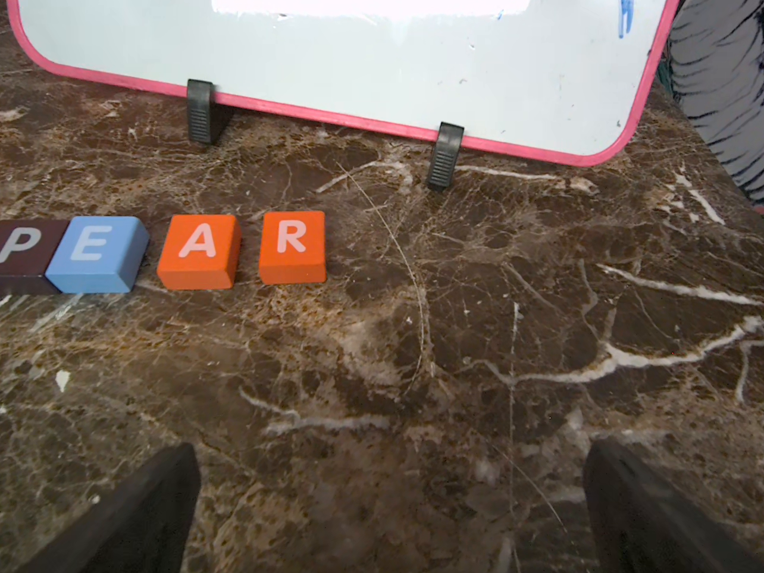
Tap the cube located at (292, 253) on its side nearest the dark block located at (15, 246). Does it scoot left or right as the camera sees it?
Answer:
Right
Reading this photo left to right like a line of text, which comes first, the cube located at (292, 253) or the dark block located at (15, 246)?
Answer:
The dark block
